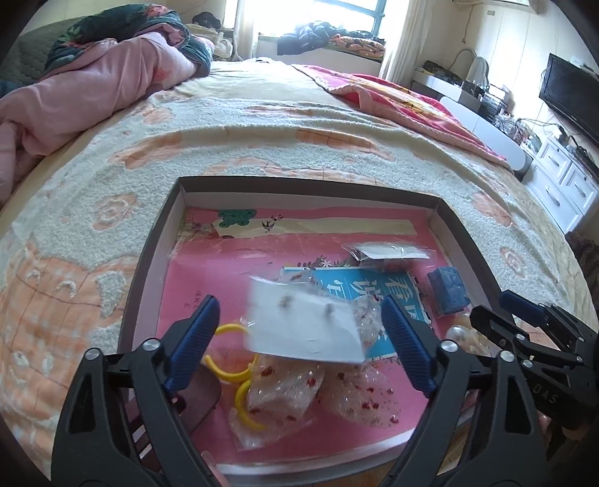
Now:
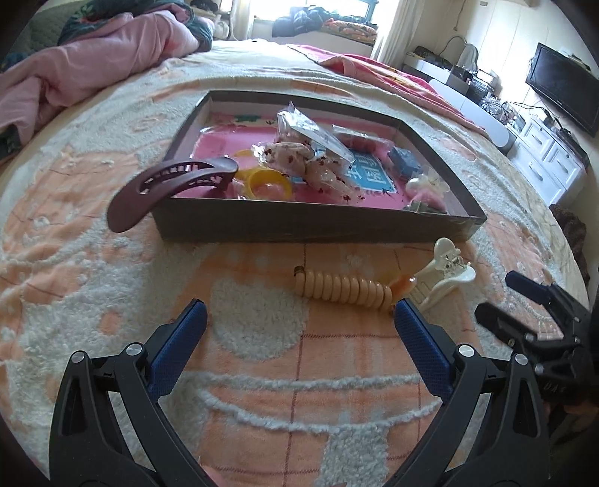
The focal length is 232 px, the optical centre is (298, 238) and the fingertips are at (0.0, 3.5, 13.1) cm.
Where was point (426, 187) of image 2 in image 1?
[471, 343]
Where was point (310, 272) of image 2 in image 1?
out of view
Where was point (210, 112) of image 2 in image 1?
[185, 208]
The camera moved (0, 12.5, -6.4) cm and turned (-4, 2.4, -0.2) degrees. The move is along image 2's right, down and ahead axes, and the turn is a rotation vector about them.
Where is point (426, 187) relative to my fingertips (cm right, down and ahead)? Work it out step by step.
Match in image 1: (471, 343)
Lens distortion: too large to triangulate
Depth by eye: about 20.3 cm
Right of the camera: about 12.8 cm
Down from the camera: about -5.2 cm
From the fingertips = (right, down, depth) - fingertips = (12.8, -5.2, 20.3) - (0.0, 3.5, 13.1) = (12.8, -8.7, 7.2) cm
Between the fingers? no
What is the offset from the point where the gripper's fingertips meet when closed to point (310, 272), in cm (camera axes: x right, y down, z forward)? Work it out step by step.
Match in image 1: out of view, so can't triangulate
Depth by eye: about 13.3 cm
Right of the camera = (x - centre x) * depth / focal length = (310 - 298) * 13.3 / 232 = 0.7 cm
Down from the camera = (y - centre y) * depth / focal length = (272 - 238) * 13.3 / 232 = 1.9 cm
From the fingertips = (right, down, depth) - fingertips = (0.7, 1.9, 13.3) - (0.0, 3.5, 13.1) = (0.7, -1.6, 0.2) cm
Between the fingers? maybe
